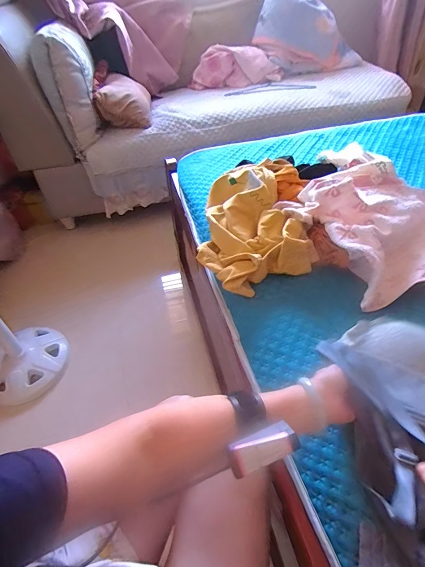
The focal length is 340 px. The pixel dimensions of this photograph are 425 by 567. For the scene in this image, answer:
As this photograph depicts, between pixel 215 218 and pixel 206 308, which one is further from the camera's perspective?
pixel 206 308

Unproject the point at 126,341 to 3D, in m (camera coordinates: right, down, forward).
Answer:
(-0.311, 0.209, 1.216)

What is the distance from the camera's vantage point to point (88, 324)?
1.277 metres

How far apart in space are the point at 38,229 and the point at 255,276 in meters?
1.266

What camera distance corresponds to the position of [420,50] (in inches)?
85.28

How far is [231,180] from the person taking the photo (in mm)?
816

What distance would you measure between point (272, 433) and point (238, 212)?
1.601 ft

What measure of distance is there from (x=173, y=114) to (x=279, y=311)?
3.863 ft

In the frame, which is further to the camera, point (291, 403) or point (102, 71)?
point (102, 71)

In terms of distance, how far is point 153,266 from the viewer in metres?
1.590

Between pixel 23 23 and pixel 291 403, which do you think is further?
pixel 23 23

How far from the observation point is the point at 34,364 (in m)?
1.047

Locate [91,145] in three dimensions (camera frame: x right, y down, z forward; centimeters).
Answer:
(-50.1, -57.4, 139.3)

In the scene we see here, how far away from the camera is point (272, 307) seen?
2.060 ft

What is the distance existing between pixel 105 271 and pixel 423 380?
1.422m

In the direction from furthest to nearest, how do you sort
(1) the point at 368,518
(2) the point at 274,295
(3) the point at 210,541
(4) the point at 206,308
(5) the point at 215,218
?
(4) the point at 206,308 → (5) the point at 215,218 → (2) the point at 274,295 → (3) the point at 210,541 → (1) the point at 368,518

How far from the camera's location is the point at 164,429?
0.336 metres

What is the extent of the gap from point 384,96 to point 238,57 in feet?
2.466

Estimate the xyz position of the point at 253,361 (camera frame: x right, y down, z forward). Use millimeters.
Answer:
(70, 135, 581)

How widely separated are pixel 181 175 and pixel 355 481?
36.17 inches

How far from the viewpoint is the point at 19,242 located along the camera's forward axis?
142.8cm

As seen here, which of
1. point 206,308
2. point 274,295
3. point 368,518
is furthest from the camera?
point 206,308

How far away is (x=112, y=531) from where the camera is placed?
43.5 centimetres
